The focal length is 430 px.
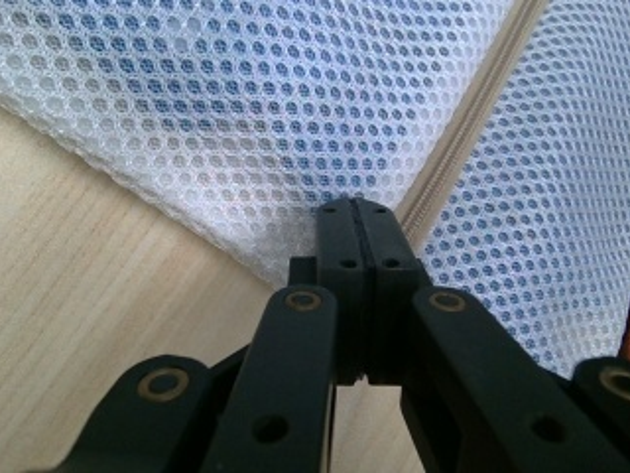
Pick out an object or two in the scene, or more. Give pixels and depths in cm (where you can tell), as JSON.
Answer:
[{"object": "zipper", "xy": [465, 127], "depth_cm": 12.2}, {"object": "mesh bag", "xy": [199, 109]}]

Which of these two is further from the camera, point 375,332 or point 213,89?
point 213,89

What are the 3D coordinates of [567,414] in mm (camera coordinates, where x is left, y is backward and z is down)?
(-29, -48, 20)

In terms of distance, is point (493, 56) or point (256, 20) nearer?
point (256, 20)

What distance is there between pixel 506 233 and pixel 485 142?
1.05 inches

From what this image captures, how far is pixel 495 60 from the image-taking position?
12.7 cm

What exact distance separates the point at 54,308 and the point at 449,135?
0.355 ft

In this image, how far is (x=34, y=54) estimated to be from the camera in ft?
0.290

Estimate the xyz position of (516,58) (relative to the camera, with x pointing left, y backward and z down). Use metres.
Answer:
(-0.061, -0.128, -0.054)

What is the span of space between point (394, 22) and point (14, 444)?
133mm

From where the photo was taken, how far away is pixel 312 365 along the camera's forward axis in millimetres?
56

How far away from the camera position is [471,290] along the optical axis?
110 millimetres

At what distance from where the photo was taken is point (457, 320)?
2.56 inches

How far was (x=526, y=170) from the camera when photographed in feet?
0.404

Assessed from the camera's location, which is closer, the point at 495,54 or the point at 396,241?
the point at 396,241

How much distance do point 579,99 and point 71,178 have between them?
0.144 metres

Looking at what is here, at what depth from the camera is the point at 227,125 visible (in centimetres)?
10.1

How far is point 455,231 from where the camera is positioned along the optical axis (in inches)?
4.50
